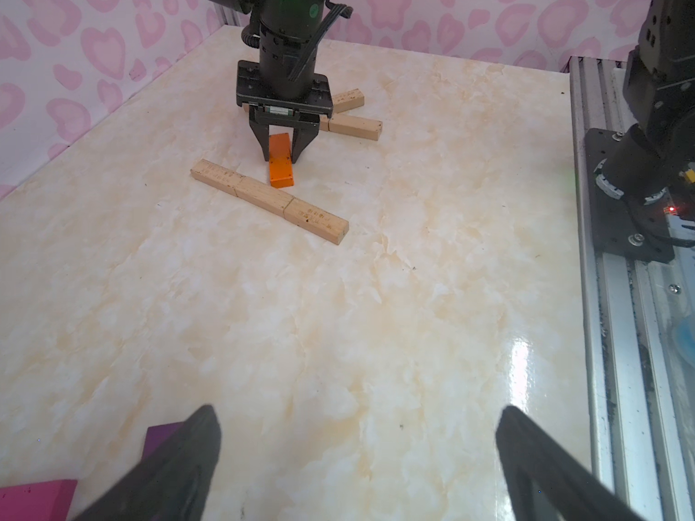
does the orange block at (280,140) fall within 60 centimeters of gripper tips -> Yes
